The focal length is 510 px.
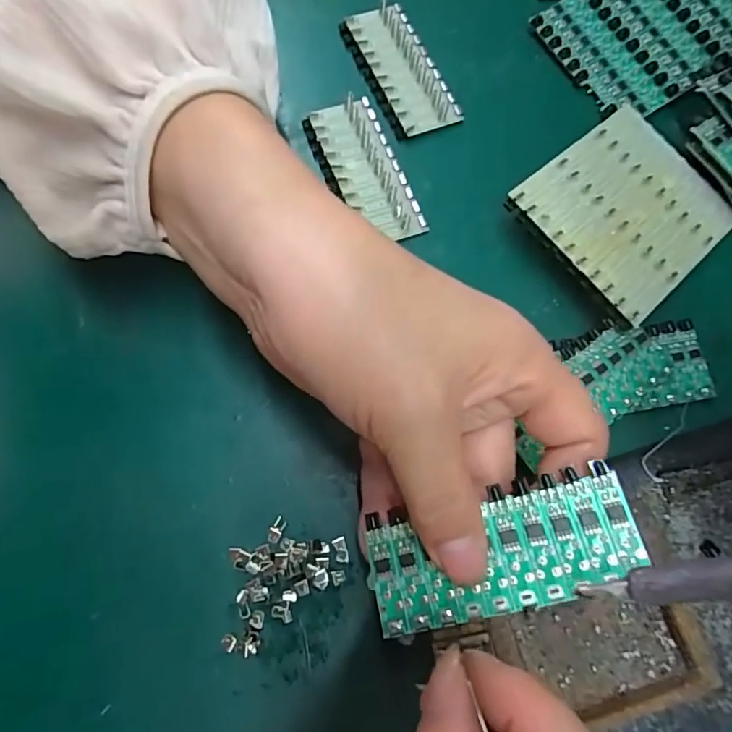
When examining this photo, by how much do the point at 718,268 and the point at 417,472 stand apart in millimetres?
198

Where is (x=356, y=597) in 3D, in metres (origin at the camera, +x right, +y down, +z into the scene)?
(-0.004, 0.092, 0.199)

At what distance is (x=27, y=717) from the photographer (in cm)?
18.4

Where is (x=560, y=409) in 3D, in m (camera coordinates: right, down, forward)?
(0.060, 0.013, 0.155)

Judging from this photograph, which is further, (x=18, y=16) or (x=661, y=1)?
(x=661, y=1)

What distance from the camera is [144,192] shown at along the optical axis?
0.559ft

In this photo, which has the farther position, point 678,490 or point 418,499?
point 678,490

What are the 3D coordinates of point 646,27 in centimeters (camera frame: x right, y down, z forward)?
(14.9, -18.0, 27.1)

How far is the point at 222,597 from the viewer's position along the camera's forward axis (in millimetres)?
196

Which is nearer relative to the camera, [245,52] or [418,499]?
[418,499]

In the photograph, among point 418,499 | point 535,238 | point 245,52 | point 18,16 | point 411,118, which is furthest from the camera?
point 411,118

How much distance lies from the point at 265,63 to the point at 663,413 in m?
0.218

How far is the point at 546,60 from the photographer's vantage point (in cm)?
27.2

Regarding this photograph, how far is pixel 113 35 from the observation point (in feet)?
0.518

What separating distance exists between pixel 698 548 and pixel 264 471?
0.577 ft

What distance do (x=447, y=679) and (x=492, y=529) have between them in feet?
0.149

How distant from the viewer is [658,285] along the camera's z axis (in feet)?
0.744

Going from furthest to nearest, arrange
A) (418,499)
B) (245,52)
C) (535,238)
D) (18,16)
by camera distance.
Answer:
(535,238) → (245,52) → (18,16) → (418,499)

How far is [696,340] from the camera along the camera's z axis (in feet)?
0.748

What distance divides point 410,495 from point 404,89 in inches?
8.48

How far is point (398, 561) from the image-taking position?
0.519 feet

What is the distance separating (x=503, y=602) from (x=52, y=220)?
20.7 centimetres

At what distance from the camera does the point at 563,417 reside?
15.6cm
